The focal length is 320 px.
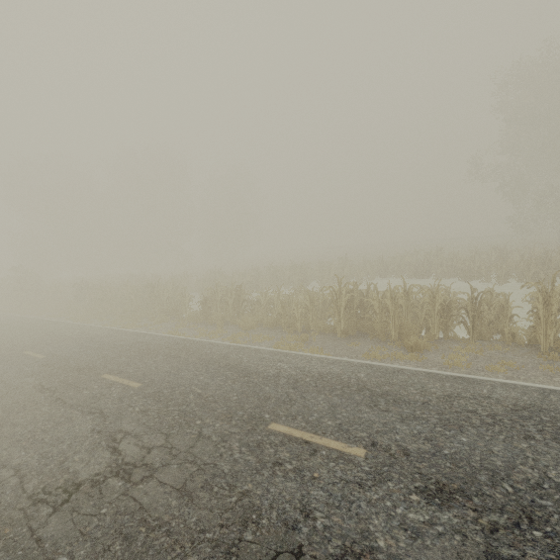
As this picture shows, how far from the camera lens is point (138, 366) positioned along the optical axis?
937 cm

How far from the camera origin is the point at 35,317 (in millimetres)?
20623

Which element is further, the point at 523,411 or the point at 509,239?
the point at 509,239

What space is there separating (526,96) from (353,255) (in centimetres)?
2245

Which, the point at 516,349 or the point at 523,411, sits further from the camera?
the point at 516,349

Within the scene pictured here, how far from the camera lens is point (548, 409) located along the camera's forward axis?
5.51 m

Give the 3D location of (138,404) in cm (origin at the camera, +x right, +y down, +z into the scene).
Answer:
(-321, 281, 701)

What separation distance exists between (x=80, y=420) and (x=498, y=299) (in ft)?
45.9

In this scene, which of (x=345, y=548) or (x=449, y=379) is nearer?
(x=345, y=548)

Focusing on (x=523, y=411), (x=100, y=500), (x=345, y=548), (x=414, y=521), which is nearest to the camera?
(x=345, y=548)

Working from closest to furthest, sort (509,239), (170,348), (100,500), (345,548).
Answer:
(345,548) → (100,500) → (170,348) → (509,239)

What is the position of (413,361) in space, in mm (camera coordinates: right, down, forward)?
(3578, 2215, 8500)

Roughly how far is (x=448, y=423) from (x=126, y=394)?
6.98 m

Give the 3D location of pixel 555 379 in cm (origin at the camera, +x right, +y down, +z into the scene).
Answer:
(599, 218, 689)

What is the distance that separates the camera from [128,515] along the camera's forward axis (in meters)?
4.07

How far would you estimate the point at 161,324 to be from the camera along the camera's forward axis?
15.7 metres

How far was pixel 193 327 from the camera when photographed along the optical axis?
14347mm

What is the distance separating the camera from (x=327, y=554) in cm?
330
